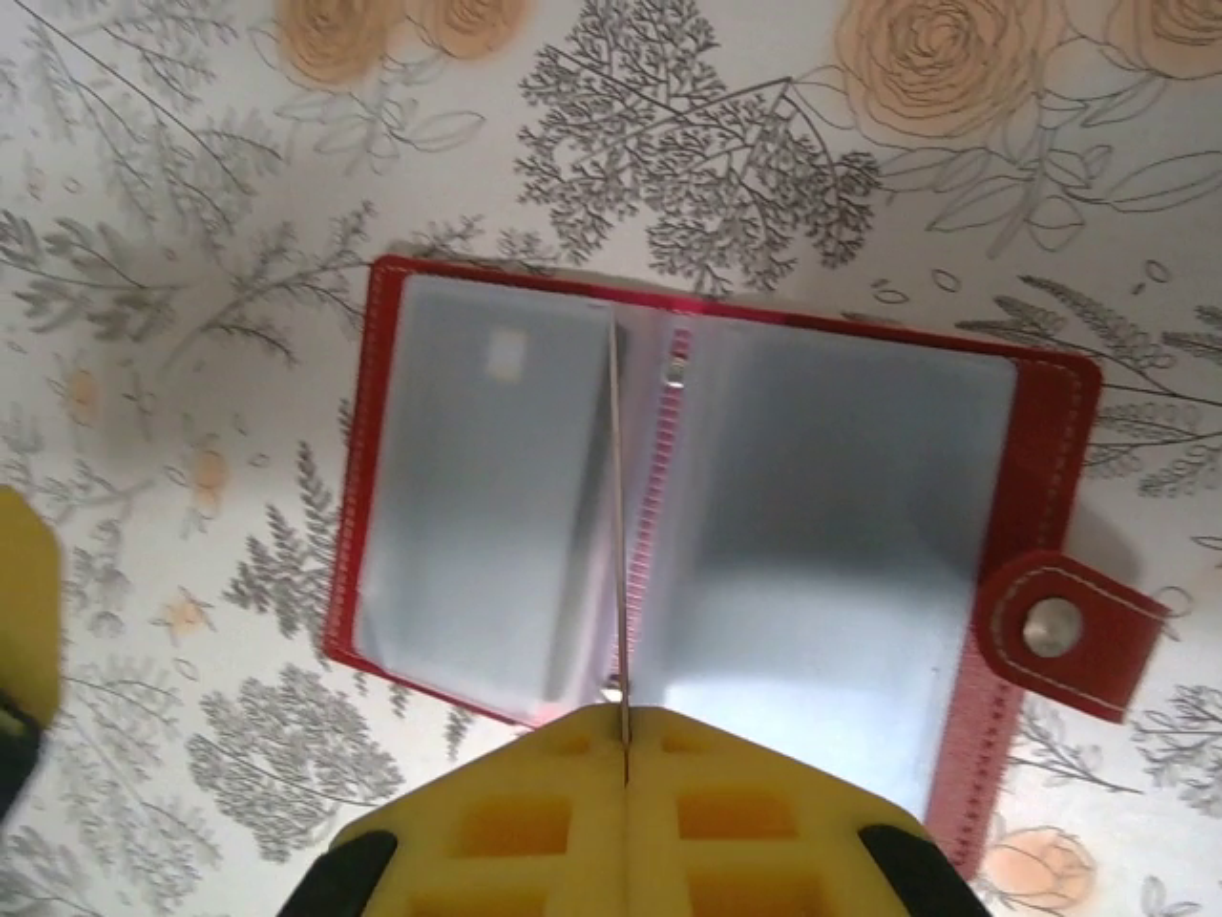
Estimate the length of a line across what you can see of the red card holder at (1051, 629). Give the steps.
Actual size: about 17.8 cm
Edges: (342, 511), (1158, 635)
Apparent size = sqrt((1158 - 342)^2 + (635 - 511)^2) = 825 px
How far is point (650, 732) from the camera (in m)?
0.081
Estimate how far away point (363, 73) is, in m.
0.188
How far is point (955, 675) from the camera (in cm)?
14.4
